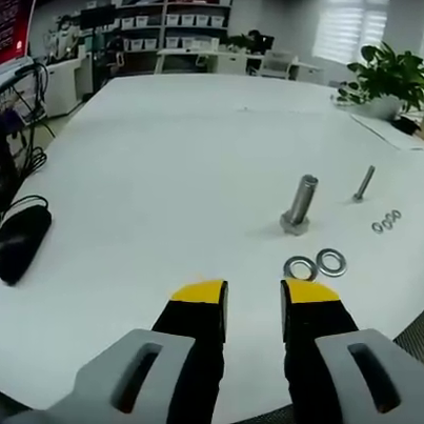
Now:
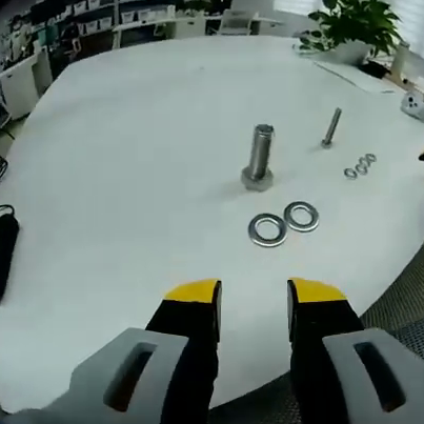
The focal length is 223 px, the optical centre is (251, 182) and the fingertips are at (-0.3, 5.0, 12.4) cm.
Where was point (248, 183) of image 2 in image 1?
[287, 227]
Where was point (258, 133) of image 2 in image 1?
[304, 182]
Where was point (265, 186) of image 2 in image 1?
[301, 231]
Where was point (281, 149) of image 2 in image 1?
[319, 199]
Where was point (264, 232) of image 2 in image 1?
[297, 273]
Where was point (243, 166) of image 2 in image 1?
[283, 211]
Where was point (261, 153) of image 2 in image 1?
[303, 201]
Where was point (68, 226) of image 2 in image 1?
[103, 232]
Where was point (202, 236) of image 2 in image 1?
[240, 268]
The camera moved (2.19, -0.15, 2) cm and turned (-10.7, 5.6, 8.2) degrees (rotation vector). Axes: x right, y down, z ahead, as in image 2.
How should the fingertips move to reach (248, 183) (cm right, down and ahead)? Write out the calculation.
Same point in image 1: (287, 227)
Lens distortion: small
Without the rotation = (287, 227) rotated by (10.7, -5.6, -8.2) degrees = (267, 181)
Disparity in x = 267 - 248 = 19 px
Pixels from centre = 267 - 251 = 16 px
Depth = (focal length × move right - pixels from centre × move ahead) / disparity = (223 × 2.19 - 16 × 2) / 19 = (488.37 - 32) / 19 = 456.37 / 19 = 24.0 cm
Right of the camera = (x - centre x) × depth / focal length = (248 - 251) × 24.0 / 223 = -0.3 cm
Down from the camera = (y - centre y) × depth / focal length = (183 - 182) × 24.0 / 223 = 0.1 cm
From the fingertips = (right, down, depth) - fingertips = (-0.3, 0.1, 24.0) - (-0.3, 5.0, 12.4) = (0.0, -4.9, 11.6) cm
Between the fingers? no
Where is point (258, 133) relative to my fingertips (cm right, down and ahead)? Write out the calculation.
Same point in image 1: (304, 182)
Lens distortion: small
Without the rotation = (304, 182) rotated by (10.7, -5.6, -8.2) degrees = (279, 134)
Disparity in x = 279 - 258 = 21 px
Pixels from centre = 279 - 251 = 28 px
Depth = (focal length × move right - pixels from centre × move ahead) / disparity = (223 × 2.19 - 28 × 2) / 21 = (488.37 - 56) / 21 = 432.37 / 21 = 20.6 cm
Right of the camera = (x - centre x) × depth / focal length = (258 - 251) × 20.6 / 223 = 0.6 cm
Down from the camera = (y - centre y) × depth / focal length = (133 - 182) × 20.6 / 223 = -4.5 cm
From the fingertips = (right, down, depth) - fingertips = (0.6, -4.5, 20.6) - (-0.3, 5.0, 12.4) = (0.9, -9.5, 8.2) cm
Between the fingers? no
